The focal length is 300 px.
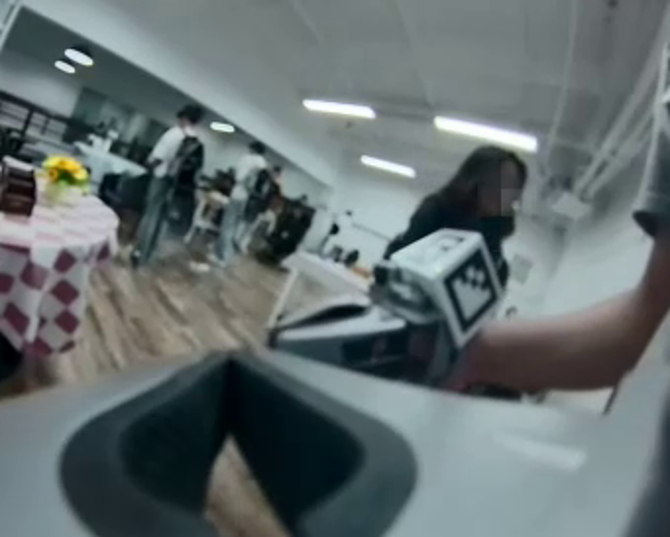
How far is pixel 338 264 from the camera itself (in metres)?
2.925

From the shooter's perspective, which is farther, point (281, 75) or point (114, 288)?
point (281, 75)

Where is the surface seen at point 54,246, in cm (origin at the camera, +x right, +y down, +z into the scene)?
(-67.0, -2.2, 51.0)

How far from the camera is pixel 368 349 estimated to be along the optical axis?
0.791 feet

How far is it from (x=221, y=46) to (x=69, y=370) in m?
4.777

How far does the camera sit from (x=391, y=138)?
583.1 cm

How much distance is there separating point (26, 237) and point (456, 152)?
6197 mm

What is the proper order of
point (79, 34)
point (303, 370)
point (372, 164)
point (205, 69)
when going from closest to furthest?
point (303, 370), point (79, 34), point (205, 69), point (372, 164)

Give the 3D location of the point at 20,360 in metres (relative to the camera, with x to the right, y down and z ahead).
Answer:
(-1.220, 0.475, 0.780)

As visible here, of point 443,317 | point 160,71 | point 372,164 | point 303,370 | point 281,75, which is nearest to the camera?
point 303,370

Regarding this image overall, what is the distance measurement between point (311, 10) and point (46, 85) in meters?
4.386

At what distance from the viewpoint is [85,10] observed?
1.843m

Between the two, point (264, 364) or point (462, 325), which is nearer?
point (264, 364)

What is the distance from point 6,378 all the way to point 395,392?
1.420m

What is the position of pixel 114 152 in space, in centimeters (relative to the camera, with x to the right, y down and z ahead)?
(-295.3, -155.2, 308.1)

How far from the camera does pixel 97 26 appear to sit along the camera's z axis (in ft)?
6.775

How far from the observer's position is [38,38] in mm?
2030

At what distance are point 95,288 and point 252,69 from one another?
14.579 feet

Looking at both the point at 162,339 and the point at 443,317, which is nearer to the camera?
the point at 443,317

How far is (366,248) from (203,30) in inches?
186.15

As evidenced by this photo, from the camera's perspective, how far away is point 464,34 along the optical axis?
2875 mm

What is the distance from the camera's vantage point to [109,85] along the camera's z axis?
339.4 cm

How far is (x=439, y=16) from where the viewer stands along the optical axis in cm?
272.6
